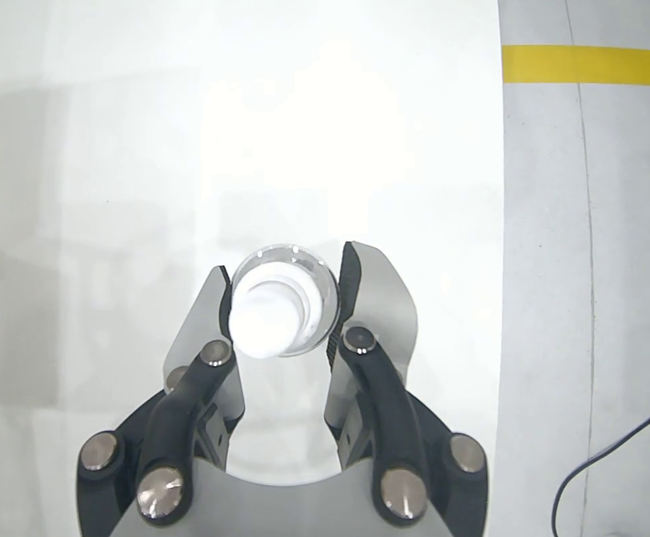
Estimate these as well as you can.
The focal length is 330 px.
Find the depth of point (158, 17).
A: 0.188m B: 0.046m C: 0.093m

A: 0.188m

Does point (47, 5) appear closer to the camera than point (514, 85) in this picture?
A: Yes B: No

A: Yes

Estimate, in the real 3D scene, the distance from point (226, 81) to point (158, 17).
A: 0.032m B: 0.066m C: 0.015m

B: 0.066m

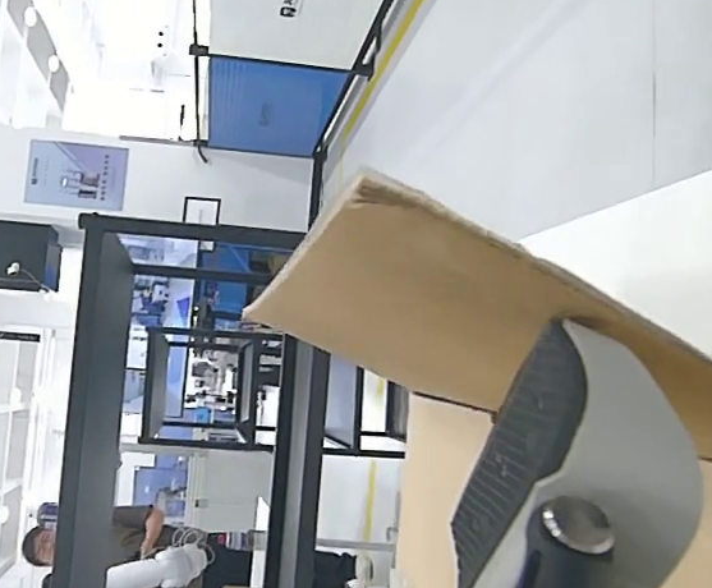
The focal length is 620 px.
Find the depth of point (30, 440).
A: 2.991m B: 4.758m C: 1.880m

B: 4.758m

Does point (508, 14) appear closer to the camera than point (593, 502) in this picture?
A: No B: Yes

A: No

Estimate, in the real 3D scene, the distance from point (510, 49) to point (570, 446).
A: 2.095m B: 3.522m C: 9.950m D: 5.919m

A: 2.095m

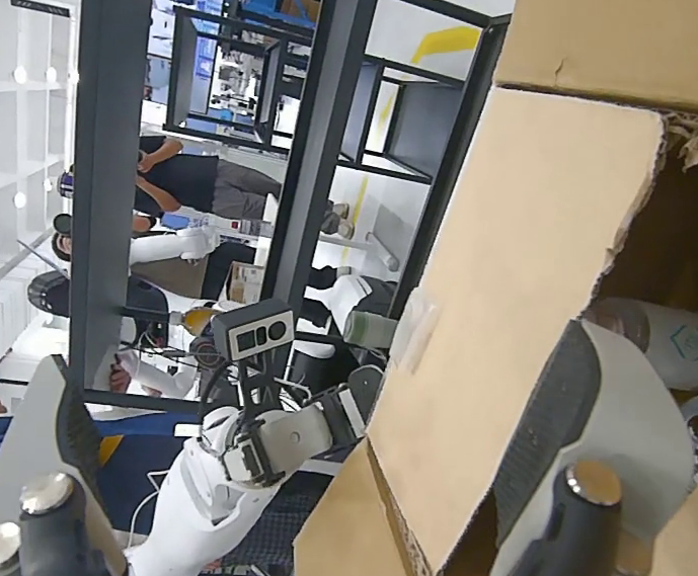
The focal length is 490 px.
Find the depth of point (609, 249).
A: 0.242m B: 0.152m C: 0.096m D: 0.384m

B: 0.152m

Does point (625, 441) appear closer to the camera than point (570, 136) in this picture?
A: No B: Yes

B: Yes

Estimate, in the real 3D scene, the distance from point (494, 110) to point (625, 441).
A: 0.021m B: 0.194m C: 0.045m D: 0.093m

B: 0.194m

